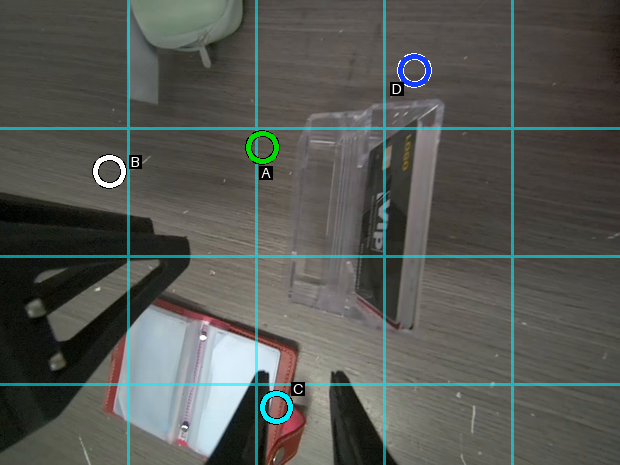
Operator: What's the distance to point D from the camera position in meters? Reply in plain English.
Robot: 0.182 metres.
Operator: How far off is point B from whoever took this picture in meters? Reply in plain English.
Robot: It's about 0.232 metres away.
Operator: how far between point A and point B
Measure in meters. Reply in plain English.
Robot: My estimate is 0.150 metres.
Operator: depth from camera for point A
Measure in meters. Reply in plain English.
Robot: That's 0.203 metres.
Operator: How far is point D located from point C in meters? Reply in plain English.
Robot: It's about 0.245 metres.
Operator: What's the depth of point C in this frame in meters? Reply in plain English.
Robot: 0.191 metres or so.
